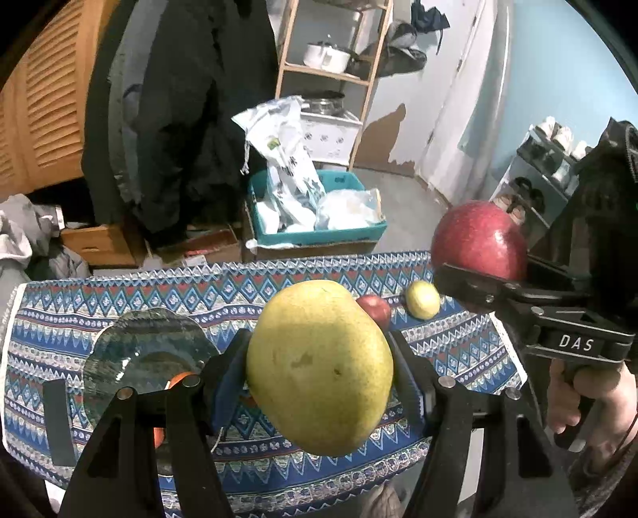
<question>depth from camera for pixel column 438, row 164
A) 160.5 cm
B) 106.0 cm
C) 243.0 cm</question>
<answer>A) 160.5 cm</answer>
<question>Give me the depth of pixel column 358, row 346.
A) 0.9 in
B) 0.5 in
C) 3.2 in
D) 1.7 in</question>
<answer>C) 3.2 in</answer>
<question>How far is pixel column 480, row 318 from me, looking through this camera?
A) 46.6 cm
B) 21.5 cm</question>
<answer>A) 46.6 cm</answer>
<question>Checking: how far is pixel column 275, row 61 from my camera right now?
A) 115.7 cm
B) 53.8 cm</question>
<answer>B) 53.8 cm</answer>
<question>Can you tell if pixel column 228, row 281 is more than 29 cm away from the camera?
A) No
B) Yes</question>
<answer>B) Yes</answer>
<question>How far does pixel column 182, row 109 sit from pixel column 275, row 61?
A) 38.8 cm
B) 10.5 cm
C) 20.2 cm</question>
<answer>A) 38.8 cm</answer>
